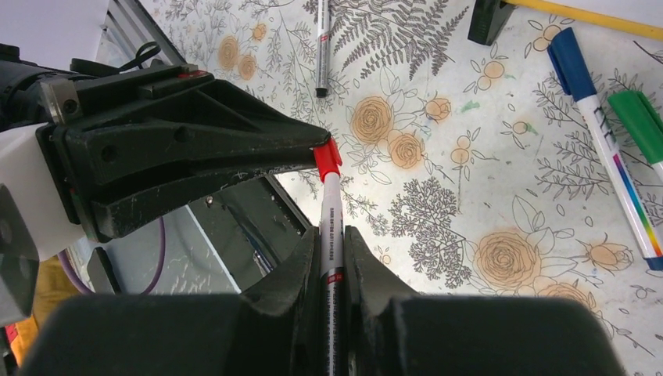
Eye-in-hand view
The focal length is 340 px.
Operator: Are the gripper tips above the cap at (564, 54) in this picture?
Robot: no
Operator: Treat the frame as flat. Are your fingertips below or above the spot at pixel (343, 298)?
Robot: above
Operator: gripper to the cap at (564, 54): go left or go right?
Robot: right
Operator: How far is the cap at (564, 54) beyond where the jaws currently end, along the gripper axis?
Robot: roughly 10.3 cm
